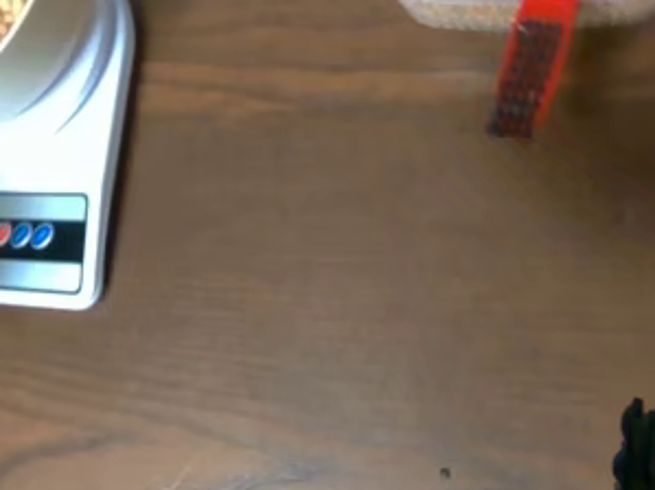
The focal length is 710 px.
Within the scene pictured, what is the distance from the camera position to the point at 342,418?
1.101 ft

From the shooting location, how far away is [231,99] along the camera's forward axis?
0.388 metres

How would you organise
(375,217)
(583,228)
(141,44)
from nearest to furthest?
(583,228) < (375,217) < (141,44)

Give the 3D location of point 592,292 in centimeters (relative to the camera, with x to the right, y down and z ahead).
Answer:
(11.4, 2.1, 32.6)

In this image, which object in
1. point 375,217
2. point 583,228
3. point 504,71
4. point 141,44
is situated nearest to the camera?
point 504,71

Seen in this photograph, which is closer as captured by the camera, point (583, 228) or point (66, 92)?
point (583, 228)

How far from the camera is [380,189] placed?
35.8 cm

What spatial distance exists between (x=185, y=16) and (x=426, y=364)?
0.786 feet

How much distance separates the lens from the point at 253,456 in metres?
0.340

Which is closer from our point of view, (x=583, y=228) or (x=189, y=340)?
(x=583, y=228)

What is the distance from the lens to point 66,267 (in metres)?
0.368

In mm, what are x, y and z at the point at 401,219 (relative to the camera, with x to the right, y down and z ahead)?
(35, -12, 352)

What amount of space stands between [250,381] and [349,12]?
0.202m

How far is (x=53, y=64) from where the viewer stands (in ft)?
1.158

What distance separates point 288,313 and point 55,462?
0.148 m

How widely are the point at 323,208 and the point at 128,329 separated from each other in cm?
12.1

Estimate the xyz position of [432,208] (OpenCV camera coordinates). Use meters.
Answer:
(0.049, -0.017, 0.350)

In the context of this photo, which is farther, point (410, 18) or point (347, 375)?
point (410, 18)

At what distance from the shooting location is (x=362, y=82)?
0.374 m

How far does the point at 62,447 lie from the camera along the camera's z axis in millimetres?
362

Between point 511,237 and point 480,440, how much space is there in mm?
93

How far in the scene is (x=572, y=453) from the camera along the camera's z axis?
0.312 meters

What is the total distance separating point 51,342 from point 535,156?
26.8 centimetres
